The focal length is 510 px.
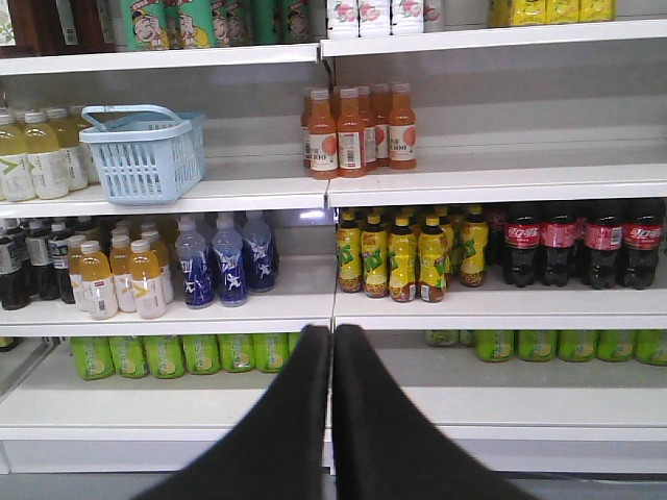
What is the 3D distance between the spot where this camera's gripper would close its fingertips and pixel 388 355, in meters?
1.376

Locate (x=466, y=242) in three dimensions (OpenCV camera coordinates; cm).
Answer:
(32.2, 1.9, 123.8)

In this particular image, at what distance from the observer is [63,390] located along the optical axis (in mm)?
1395

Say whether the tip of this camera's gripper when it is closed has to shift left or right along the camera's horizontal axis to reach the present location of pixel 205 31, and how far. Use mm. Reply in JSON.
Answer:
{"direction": "left", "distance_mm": 248}

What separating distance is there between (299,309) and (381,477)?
3.863 feet

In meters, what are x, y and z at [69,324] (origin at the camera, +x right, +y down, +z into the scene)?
(-0.620, 0.213, 1.229)

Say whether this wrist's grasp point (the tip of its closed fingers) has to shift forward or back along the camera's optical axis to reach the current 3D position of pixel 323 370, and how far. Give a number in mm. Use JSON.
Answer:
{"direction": "back", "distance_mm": 27}

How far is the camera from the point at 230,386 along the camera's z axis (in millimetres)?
1371

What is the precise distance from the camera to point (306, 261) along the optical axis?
4.858ft

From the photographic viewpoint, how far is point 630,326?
1.131 meters

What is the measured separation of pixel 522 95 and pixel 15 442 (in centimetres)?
155.3

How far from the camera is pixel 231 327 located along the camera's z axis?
1203 millimetres

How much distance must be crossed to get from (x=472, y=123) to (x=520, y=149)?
14.2 centimetres

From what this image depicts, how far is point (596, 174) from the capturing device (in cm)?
108.7

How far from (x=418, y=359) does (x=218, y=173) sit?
0.735 metres

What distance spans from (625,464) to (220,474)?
1.424 meters

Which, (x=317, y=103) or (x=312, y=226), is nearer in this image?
(x=317, y=103)

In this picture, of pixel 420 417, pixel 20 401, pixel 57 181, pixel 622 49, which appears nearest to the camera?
pixel 420 417

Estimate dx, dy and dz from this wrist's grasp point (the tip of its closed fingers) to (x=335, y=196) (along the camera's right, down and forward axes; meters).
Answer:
(0.006, -0.110, 0.958)

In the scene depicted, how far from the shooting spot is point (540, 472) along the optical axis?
1.235 metres

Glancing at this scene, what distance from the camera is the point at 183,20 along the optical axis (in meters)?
1.010

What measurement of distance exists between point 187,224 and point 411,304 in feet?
1.826

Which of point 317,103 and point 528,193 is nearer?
point 528,193

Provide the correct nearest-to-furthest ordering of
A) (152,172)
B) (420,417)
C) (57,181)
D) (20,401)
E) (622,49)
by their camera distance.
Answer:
(420,417)
(152,172)
(57,181)
(622,49)
(20,401)

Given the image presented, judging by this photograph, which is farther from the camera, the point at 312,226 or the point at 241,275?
the point at 312,226

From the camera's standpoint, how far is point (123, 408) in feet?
4.310

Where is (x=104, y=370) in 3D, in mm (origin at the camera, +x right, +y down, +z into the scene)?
(-626, 376, 1434)
